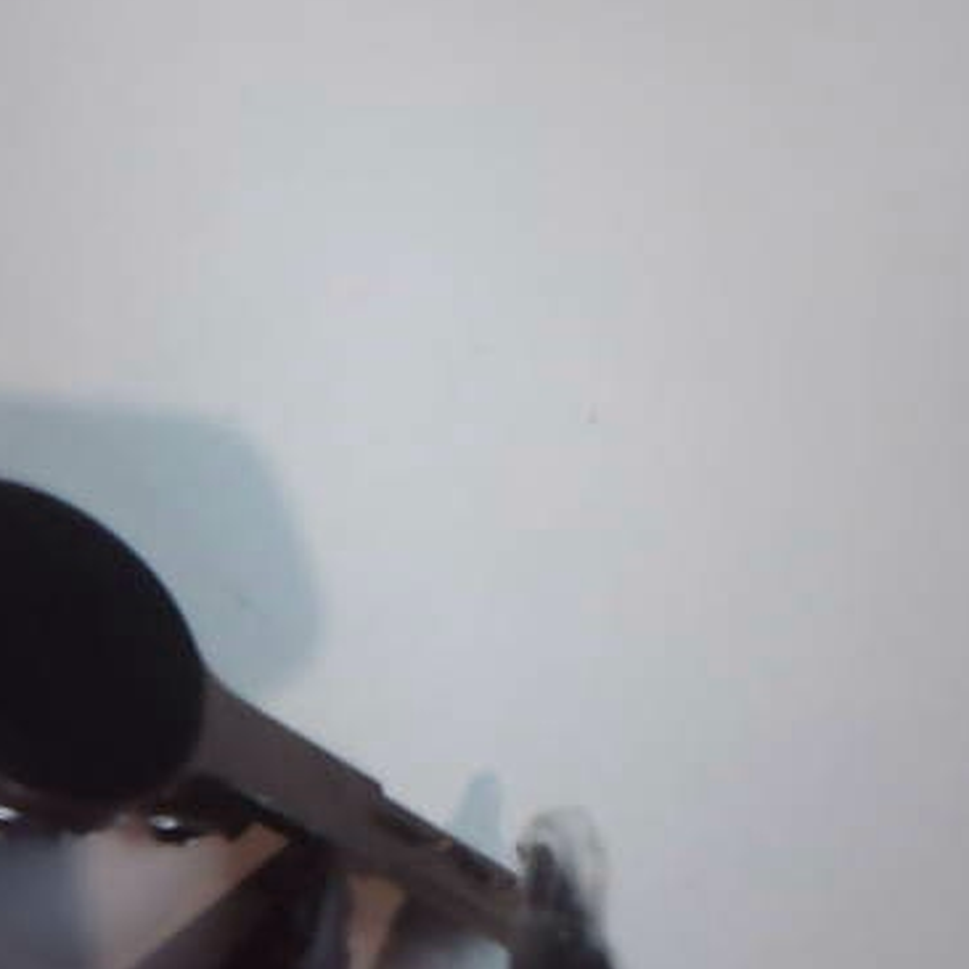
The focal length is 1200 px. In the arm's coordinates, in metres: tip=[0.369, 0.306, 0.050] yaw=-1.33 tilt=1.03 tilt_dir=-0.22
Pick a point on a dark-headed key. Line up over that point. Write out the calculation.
Dark-headed key: pixel (30, 647)
Where the gripper would land: (370, 859)
Offset right in the picture: about -0.032 m
Offset up in the picture: about 0.015 m
Picture right, in the arm's axes = (cos(yaw), sin(yaw)) = (cos(-1.33), sin(-1.33)) = (0.238, -0.971)
Picture up, in the arm's axes = (-sin(yaw), cos(yaw)) = (0.971, 0.238)
Move = offset right * picture right + offset up * picture up = -0.032 * (0.238, -0.971) + 0.015 * (0.971, 0.238) = (0.007, 0.035) m
New position = tip + move = (0.369, 0.306) + (0.007, 0.035) = (0.376, 0.341) m
Distance to move = sqrt(0.007^2 + 0.035^2) = 0.036 m
Lined up before the move (within 0.02 m)? 0.036 >= 0.02, so no
